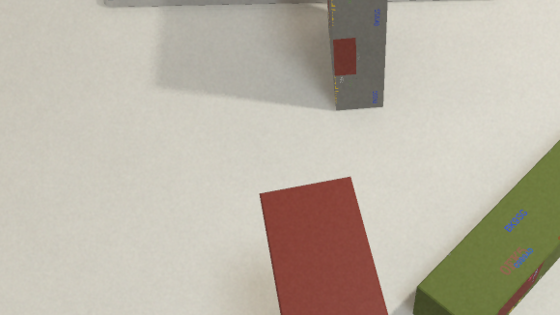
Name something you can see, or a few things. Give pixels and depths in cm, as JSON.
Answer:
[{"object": "box", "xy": [330, 298], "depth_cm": 28.1}]

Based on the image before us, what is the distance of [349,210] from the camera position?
30.3cm

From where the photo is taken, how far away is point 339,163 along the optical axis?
53.3 cm

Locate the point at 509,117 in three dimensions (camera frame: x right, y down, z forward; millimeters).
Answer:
(173, -30, 544)

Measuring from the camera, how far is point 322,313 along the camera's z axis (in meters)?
0.277

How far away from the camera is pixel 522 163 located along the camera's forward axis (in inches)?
20.43

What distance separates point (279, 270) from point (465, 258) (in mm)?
183

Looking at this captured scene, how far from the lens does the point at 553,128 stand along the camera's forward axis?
1.754 ft

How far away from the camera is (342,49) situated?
19.95 inches

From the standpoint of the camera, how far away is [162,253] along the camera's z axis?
0.502m

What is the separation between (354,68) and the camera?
52.3cm

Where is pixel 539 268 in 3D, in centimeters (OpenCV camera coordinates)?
(15.5, 6.6, 43.2)
